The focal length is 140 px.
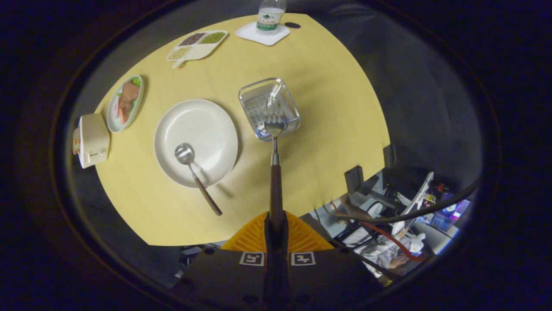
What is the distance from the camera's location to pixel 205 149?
282mm

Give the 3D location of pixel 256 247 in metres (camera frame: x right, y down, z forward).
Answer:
(-0.015, 0.068, 0.079)

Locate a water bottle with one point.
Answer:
[269,17]

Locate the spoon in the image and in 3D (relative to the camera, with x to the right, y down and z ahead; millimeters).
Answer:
(196,175), at (-184, 37, 277)

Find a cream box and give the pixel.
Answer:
[91,140]

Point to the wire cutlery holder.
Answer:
(289, 106)

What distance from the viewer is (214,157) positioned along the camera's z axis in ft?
0.95

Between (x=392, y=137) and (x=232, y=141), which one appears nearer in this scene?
(x=232, y=141)

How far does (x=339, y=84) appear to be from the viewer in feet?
1.04

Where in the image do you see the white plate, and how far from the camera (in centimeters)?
(211, 125), 27.4 centimeters

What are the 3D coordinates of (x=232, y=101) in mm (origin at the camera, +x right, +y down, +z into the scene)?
(-105, -154, 282)

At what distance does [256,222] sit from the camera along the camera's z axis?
11.6 cm

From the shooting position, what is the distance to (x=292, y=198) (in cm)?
34.9

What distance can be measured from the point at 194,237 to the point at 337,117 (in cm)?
58.9

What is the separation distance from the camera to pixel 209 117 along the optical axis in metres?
0.27

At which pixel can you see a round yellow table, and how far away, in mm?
(327, 129), 332 mm

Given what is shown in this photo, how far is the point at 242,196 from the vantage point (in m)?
0.33

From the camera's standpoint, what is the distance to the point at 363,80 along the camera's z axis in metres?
0.33

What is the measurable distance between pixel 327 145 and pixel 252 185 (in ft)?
0.70

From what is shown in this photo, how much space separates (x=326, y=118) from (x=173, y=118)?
36.9cm

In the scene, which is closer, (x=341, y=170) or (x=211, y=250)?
(x=211, y=250)

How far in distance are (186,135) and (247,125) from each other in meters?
0.14
